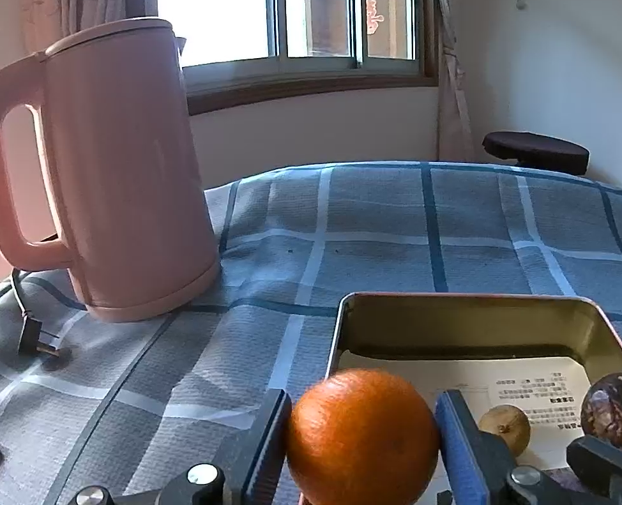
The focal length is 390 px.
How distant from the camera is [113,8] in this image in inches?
27.49

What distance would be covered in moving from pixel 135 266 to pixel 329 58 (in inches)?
60.85

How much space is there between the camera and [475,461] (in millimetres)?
73

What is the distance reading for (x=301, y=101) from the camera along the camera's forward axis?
141.7cm

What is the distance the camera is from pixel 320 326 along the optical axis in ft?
0.848

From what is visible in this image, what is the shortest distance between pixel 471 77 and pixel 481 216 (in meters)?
2.450

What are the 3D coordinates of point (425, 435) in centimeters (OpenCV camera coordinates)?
(3.0, 4.9, 9.4)

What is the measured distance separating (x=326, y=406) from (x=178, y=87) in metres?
0.280

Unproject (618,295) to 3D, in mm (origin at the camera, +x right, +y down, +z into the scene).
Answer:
(252, 29, 250)

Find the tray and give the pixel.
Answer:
(472, 315)

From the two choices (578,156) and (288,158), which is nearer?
(288,158)

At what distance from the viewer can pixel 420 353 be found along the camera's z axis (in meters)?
0.220

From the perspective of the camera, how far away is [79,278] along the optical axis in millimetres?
283

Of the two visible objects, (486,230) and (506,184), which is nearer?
(486,230)

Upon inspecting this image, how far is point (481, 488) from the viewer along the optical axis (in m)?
0.064

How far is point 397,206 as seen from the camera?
0.370 metres

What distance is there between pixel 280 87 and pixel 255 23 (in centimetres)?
28.4

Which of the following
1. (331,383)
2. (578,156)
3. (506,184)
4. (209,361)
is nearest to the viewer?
(331,383)
